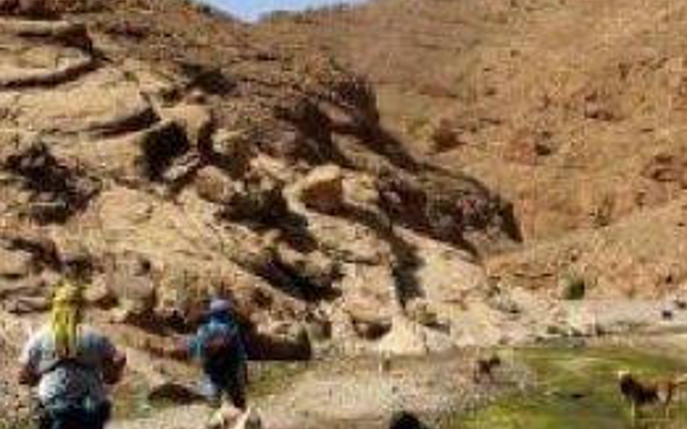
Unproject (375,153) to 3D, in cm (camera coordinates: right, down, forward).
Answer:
(155, -290, 6863)

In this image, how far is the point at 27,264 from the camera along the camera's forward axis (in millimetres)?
32601

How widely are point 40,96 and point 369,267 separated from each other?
38.2 feet

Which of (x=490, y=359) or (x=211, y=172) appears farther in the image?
(x=211, y=172)

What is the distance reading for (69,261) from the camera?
112 ft

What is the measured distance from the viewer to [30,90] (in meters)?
42.4

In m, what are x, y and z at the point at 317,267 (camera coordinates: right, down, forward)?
(-0.79, 1.63, 43.65)

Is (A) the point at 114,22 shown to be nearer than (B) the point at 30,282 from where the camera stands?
No

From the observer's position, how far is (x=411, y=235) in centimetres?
5413

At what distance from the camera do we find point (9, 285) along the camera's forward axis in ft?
104

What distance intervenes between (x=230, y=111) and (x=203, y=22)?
1309 centimetres

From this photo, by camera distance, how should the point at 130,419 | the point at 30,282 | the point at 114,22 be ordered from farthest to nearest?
the point at 114,22
the point at 30,282
the point at 130,419

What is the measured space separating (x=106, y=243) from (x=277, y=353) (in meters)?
5.09

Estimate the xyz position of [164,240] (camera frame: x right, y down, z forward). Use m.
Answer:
(-4.63, 0.71, 37.37)

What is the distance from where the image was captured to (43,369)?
11849mm

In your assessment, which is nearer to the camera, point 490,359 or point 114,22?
point 490,359

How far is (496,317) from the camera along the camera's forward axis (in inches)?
1982

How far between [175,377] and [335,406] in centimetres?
385

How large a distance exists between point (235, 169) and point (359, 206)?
7255 millimetres

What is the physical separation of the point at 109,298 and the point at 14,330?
2.41m

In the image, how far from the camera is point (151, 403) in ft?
81.2

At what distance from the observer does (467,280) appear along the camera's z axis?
171ft

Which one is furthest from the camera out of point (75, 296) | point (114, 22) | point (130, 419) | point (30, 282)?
point (114, 22)
